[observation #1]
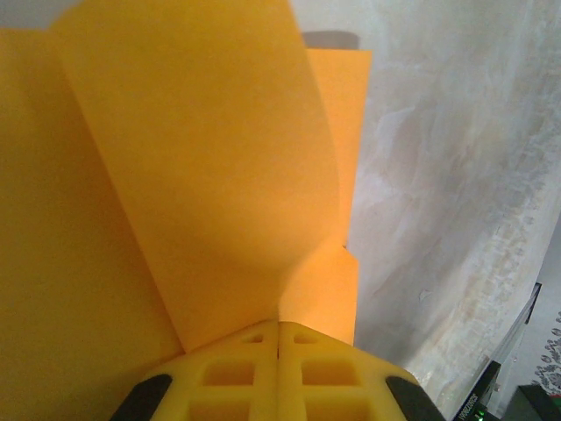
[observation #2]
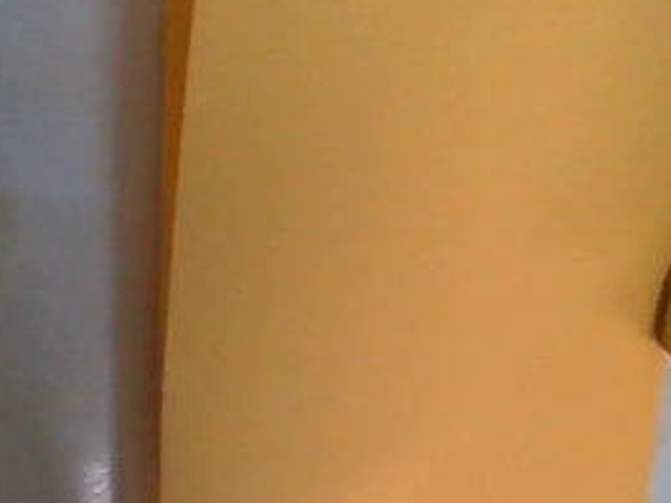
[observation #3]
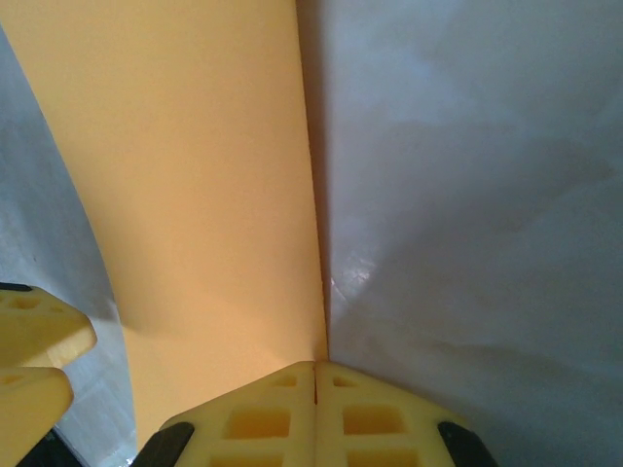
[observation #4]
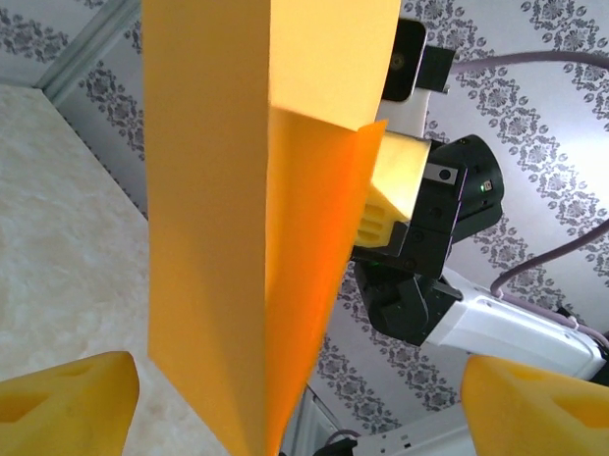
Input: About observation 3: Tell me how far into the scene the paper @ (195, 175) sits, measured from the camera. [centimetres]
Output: 9.8
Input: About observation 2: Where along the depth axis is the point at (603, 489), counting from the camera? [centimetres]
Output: 16.2
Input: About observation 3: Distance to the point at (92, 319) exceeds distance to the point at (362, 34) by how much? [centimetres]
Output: 12.9
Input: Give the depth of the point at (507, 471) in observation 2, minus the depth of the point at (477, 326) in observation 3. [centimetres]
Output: 7.8
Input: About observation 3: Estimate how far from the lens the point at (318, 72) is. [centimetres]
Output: 6.8
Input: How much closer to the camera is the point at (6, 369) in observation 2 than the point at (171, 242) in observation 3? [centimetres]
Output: 2.9
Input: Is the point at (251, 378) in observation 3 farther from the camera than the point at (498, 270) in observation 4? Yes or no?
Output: No.
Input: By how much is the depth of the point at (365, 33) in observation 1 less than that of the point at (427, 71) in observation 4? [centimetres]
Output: 12.7
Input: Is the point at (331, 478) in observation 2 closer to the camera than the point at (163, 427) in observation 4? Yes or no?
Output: Yes.
